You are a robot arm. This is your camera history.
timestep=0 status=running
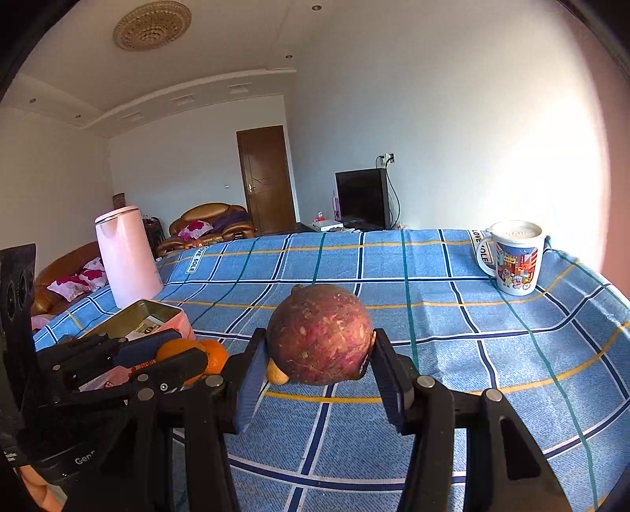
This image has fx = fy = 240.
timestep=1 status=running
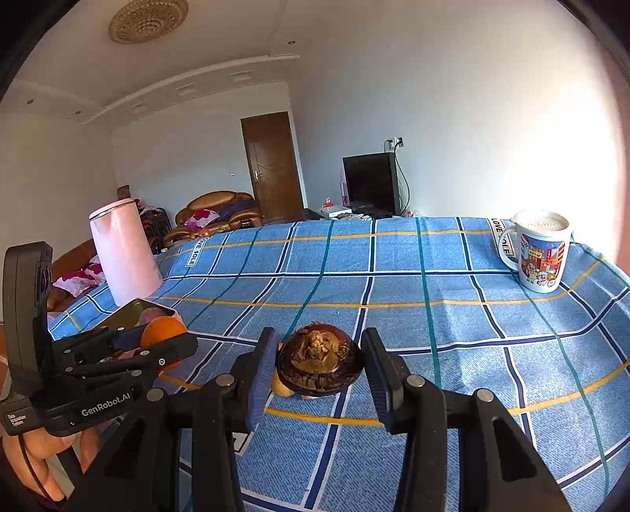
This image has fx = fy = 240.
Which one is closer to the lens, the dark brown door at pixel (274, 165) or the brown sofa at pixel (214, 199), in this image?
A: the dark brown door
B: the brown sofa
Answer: B
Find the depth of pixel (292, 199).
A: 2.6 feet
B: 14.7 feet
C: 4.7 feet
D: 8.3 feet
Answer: B
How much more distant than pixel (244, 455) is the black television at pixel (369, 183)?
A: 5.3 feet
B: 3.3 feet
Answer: A
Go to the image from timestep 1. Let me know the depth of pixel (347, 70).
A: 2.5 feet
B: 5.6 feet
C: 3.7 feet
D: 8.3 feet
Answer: B
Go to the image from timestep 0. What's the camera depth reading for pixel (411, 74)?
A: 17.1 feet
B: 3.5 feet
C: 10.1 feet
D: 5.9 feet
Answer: B
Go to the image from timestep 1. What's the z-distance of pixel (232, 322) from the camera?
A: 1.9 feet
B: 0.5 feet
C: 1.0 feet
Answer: C
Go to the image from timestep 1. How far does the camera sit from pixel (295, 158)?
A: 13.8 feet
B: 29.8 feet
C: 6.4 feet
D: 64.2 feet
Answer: A
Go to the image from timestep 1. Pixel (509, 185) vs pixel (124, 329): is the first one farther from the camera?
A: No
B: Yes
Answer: B
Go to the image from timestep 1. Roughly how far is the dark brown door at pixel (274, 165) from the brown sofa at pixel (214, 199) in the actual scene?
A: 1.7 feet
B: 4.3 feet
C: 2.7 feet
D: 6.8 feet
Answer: B
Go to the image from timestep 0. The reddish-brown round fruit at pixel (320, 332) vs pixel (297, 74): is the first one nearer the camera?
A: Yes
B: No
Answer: A
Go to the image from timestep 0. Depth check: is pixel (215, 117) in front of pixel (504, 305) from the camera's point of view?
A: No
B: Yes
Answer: A
